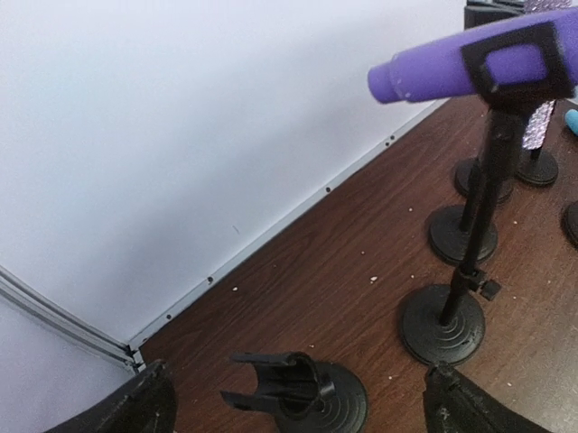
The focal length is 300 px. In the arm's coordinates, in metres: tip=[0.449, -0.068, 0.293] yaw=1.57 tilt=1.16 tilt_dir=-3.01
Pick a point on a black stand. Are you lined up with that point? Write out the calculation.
Black stand: at (310, 396)
Spot straight below the gripper: (368, 423)
Error right in the picture ≈ -0.015 m
Error up in the picture ≈ 0.007 m
Picture right, in the arm's axes = (cos(yaw), sin(yaw)) = (cos(1.57), sin(1.57)) = (0.001, 1.000)
Picture up, in the arm's axes = (-sin(yaw), cos(yaw)) = (-1.000, 0.001)
Move = error right × picture right + error up × picture up = -0.015 × (0.001, 1.000) + 0.007 × (-1.000, 0.001) = (-0.007, -0.015) m
Target = tip + move = (0.449, -0.068) + (-0.007, -0.015) = (0.442, -0.083) m
Distance to move = √((-0.007)² + (-0.015)²) = 0.017 m
Lined up (within 0.02 m)? 0.017 < 0.02, so yes
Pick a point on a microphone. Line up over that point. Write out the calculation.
Microphone: at (430, 71)
Spot straight below the gripper: (368, 423)
Error right in the picture ≈ 0.076 m
Error up in the picture ≈ 0.116 m
Picture right, in the arm's axes = (cos(yaw), sin(yaw)) = (cos(1.57), sin(1.57)) = (0.001, 1.000)
Picture up, in the arm's axes = (-sin(yaw), cos(yaw)) = (-1.000, 0.001)
Move = error right × picture right + error up × picture up = 0.076 × (0.001, 1.000) + 0.116 × (-1.000, 0.001) = (-0.116, 0.076) m
Target = tip + move = (0.449, -0.068) + (-0.116, 0.076) = (0.333, 0.008) m
Distance to move = √((-0.116)² + 0.076²) = 0.139 m
Already lined up (within 0.02 m)? 0.139 ≥ 0.02, so no
